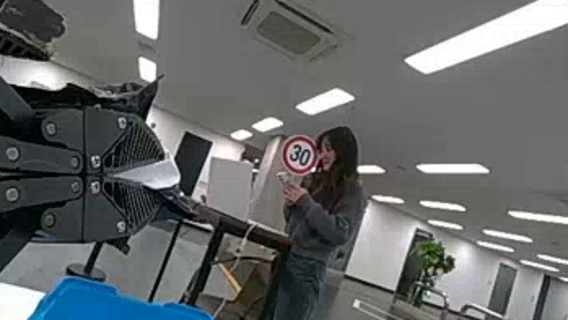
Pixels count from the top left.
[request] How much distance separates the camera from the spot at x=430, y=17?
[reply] 260 cm
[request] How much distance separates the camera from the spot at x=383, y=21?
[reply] 282 cm
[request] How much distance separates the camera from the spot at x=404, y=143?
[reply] 506 cm
